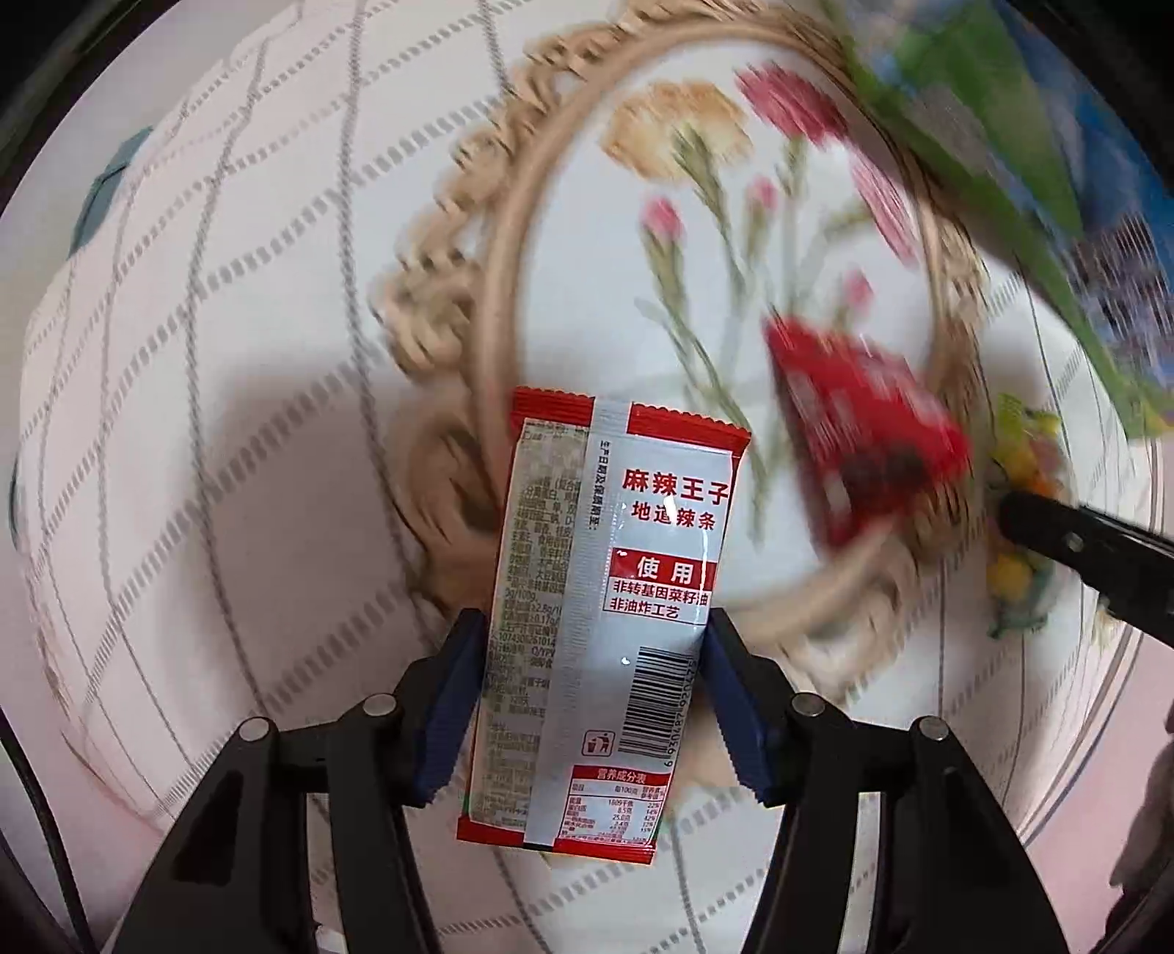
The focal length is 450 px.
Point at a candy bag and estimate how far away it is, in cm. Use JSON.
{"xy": [617, 501], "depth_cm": 10.6}
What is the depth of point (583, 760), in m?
0.099
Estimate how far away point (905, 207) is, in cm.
11.3
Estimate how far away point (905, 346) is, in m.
0.115
